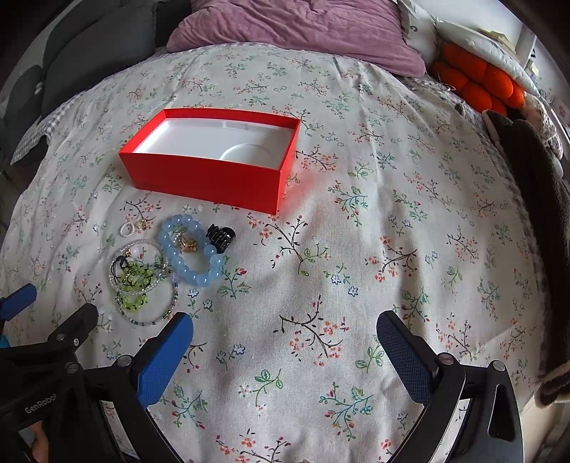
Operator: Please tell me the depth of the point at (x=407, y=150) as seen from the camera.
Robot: I'd estimate 27.6 cm.
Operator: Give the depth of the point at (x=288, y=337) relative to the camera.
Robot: Somewhere near 15.6 cm.
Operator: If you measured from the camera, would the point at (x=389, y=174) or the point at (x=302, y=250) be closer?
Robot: It looks like the point at (x=302, y=250) is nearer.
